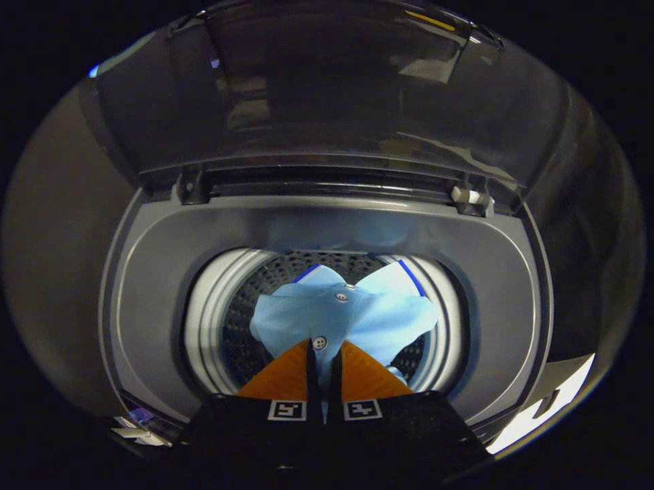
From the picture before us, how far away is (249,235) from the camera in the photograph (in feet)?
0.640

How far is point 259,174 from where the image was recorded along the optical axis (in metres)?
0.176

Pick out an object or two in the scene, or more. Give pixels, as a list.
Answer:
- light blue shirt (347, 315)
- lid (328, 89)
- washing machine (157, 272)

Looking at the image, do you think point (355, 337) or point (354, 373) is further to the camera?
point (355, 337)

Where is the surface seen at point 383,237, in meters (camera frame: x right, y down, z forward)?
(0.051, -0.008, 0.192)

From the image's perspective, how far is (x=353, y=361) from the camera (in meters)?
0.106

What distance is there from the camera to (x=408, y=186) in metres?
0.177

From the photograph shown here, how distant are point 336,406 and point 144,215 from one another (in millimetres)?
232

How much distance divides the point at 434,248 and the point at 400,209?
0.223ft

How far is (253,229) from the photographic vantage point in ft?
0.614

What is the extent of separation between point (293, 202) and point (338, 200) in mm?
34

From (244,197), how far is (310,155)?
6.6 centimetres

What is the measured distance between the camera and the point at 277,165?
165mm

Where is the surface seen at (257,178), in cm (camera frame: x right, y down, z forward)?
(-6.0, -6.7, 17.7)

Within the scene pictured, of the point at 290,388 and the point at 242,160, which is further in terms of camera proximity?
the point at 242,160

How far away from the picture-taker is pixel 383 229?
0.182 m

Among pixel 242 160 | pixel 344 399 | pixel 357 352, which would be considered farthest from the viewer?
pixel 242 160

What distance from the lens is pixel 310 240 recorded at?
0.662 ft
